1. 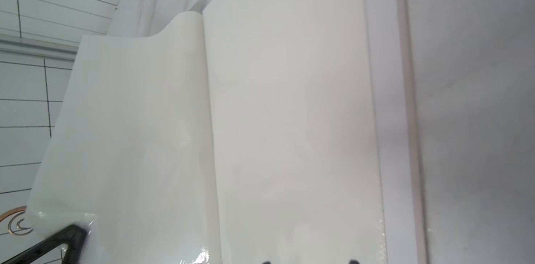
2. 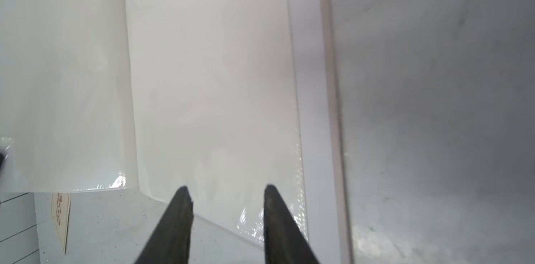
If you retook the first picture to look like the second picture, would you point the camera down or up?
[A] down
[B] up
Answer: A
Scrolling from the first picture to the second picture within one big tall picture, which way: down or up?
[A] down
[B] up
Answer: A
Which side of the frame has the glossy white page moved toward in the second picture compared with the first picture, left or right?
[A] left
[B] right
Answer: A
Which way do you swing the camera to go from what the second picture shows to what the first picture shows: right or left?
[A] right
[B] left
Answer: B
